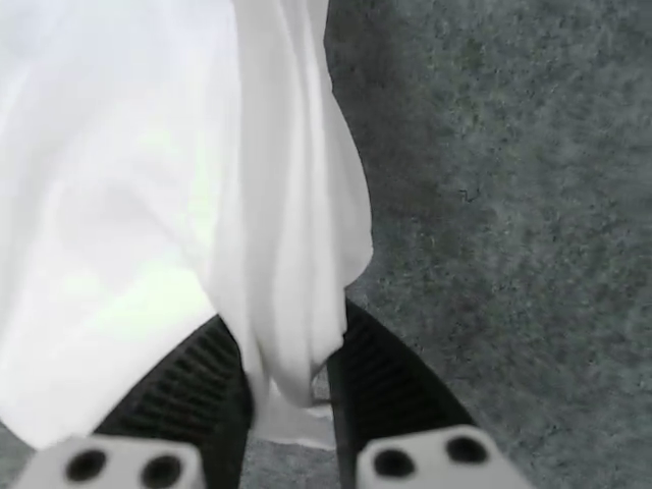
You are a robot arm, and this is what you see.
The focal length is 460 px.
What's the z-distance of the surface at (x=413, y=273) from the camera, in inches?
6.6 in, roughly.
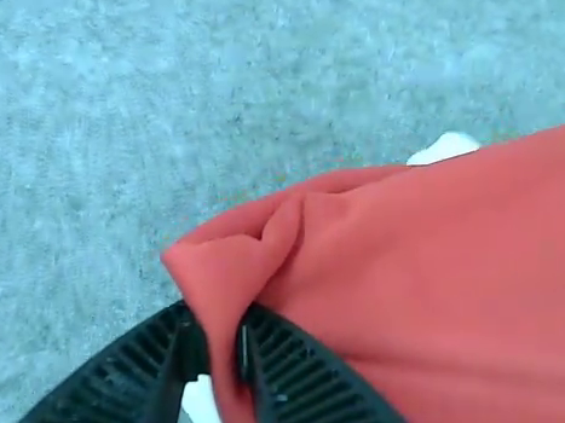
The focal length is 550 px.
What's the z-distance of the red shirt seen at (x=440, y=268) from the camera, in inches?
6.4 in, roughly.
